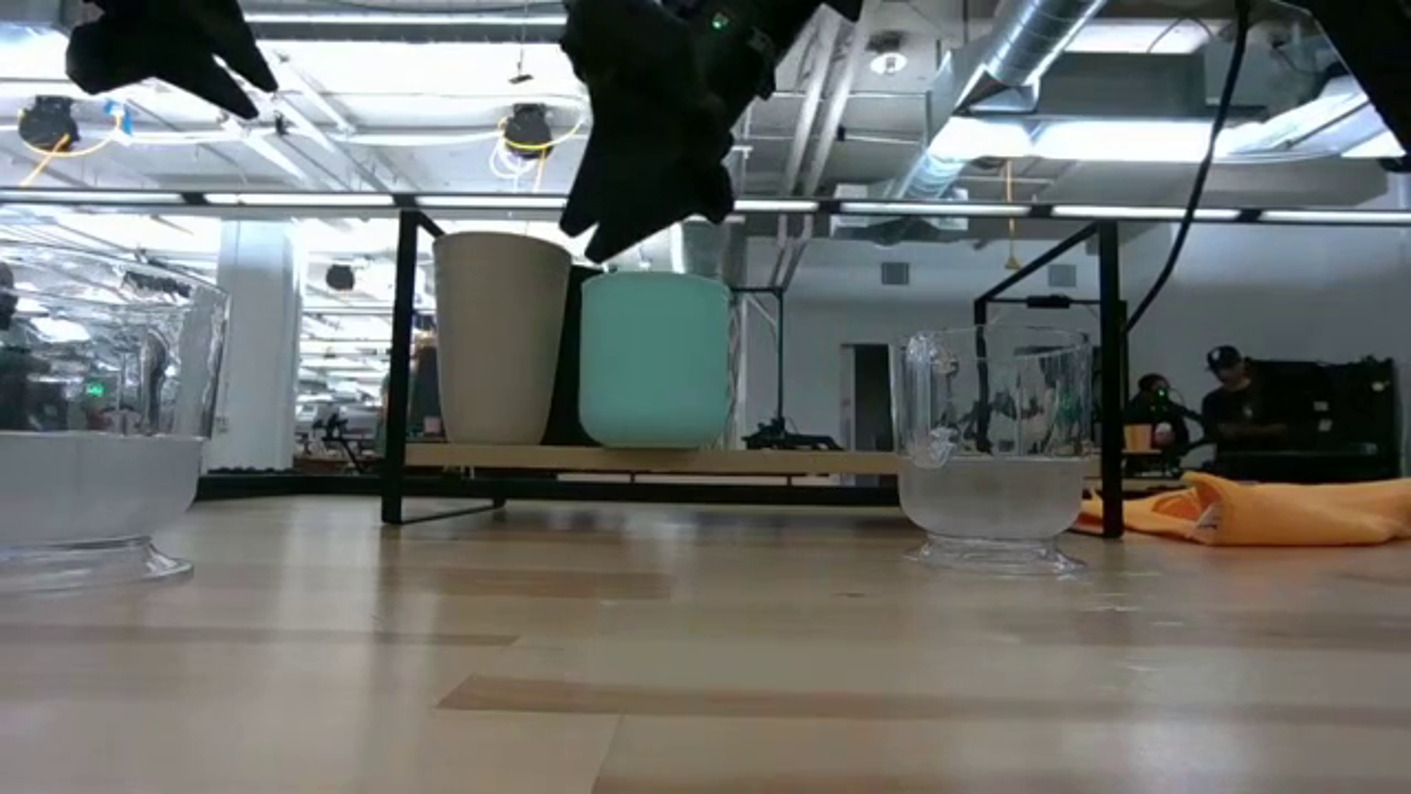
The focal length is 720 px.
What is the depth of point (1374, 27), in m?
0.383
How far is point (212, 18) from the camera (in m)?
0.442
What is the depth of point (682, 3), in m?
0.390
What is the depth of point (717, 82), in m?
0.384
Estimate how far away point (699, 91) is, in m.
0.342
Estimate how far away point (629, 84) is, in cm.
35.1
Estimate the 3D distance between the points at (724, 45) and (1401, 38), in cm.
35.2
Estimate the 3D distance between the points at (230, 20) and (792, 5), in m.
0.350
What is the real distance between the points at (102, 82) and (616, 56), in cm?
37.0
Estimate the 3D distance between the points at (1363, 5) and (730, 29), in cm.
33.8
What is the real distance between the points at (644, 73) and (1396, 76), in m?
0.401
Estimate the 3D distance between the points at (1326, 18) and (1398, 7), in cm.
3.7
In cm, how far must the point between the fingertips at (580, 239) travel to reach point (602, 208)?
3.4
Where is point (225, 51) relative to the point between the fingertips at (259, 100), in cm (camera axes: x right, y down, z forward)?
0.0, -1.7, -3.3
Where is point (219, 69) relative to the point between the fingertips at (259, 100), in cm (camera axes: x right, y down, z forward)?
-2.9, -2.2, 0.4
